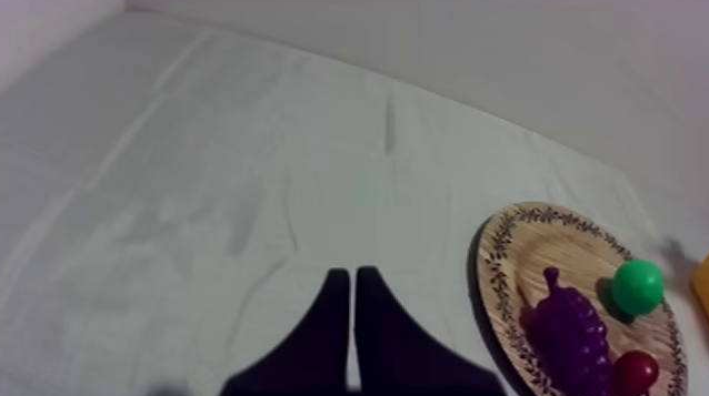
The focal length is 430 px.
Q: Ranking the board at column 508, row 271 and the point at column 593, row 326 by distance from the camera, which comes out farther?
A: The board at column 508, row 271.
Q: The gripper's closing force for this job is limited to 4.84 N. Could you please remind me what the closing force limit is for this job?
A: 4.84 N
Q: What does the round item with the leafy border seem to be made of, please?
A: It seems to be wood.
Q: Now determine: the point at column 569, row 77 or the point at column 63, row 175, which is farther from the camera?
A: The point at column 569, row 77.
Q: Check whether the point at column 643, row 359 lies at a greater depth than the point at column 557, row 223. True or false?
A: False.
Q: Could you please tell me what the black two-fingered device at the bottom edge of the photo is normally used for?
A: It is normally used for gripping and picking up objects.
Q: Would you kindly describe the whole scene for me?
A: A pale, slightly wrinkled surface fills most of the view, with the dark fingers of a gripper at the bottom edge. On the right is a round board with a dark leafy pattern around its rim, holding a purple bunch of grapes, a green ball and a round red item. Part of something yellow shows at the right edge.
